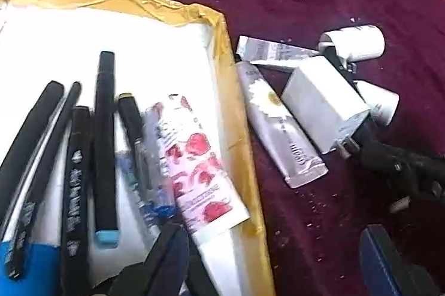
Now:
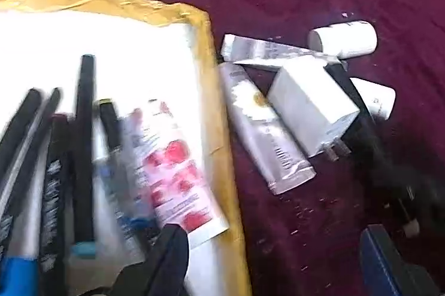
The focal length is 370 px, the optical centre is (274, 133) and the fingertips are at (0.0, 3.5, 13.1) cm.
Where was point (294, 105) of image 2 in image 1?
[309, 104]
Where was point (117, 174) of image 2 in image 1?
[139, 165]
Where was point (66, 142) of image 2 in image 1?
[86, 134]
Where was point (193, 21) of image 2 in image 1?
[210, 22]
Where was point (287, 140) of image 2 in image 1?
[301, 137]
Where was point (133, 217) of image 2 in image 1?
[157, 206]
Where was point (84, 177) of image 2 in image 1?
[104, 168]
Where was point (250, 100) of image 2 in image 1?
[265, 98]
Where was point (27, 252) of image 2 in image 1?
[49, 238]
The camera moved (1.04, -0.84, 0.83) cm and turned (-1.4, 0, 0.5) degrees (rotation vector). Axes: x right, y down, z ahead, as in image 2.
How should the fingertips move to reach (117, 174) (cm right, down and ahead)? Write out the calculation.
In image 1: (139, 165)
Lens distortion: too large to triangulate
Depth by eye ≈ 18.3 cm
Right of the camera ≈ -8.3 cm
Down from the camera ≈ 2.2 cm
From the fingertips = (right, down, depth) − fingertips = (-8.3, 2.2, 18.3) − (0.0, 3.5, 13.1) = (-8.3, -1.3, 5.2) cm
Between the fingers? no
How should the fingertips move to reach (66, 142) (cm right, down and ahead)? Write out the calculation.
In image 1: (86, 134)
Lens distortion: too large to triangulate
Depth by eye ≈ 18.4 cm
Right of the camera ≈ -11.7 cm
Down from the camera ≈ 0.5 cm
From the fingertips = (right, down, depth) − fingertips = (-11.7, 0.5, 18.4) − (0.0, 3.5, 13.1) = (-11.7, -3.0, 5.3) cm
Between the fingers? no
